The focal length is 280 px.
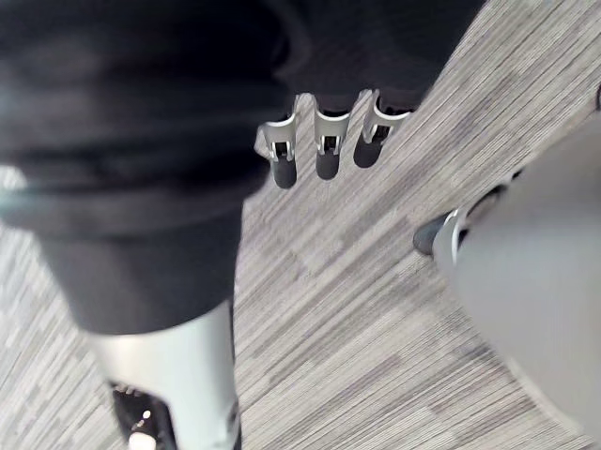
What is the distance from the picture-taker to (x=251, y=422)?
0.696 m

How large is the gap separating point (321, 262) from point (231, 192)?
54.2 cm

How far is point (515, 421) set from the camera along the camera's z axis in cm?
49.6

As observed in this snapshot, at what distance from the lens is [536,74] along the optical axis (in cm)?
45.7

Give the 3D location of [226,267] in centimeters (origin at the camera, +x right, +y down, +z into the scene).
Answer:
(-1.9, 0.9, 7.9)

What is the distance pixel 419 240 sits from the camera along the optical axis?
512mm

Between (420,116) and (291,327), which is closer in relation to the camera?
(420,116)

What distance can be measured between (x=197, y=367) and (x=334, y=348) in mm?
572

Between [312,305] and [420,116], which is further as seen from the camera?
[312,305]

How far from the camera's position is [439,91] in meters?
0.505

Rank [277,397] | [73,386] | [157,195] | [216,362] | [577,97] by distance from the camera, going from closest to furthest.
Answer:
[157,195], [216,362], [577,97], [277,397], [73,386]

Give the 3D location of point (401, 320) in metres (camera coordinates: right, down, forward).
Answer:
(0.208, 0.164, 0.548)

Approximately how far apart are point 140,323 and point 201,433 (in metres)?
0.045

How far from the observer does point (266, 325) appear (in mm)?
656

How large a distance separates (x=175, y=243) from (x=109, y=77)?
3.0 centimetres

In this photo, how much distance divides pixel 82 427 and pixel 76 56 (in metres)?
1.405

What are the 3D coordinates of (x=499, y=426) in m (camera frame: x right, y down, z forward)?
(0.371, 0.345, 0.506)

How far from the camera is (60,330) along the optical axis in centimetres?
100.6

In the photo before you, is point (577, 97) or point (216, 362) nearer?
point (216, 362)

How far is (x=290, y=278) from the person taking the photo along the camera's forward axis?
24.48 inches

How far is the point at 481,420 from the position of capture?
0.515 m

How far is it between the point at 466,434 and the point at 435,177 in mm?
484

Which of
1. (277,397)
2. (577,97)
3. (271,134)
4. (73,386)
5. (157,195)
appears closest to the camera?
(157,195)
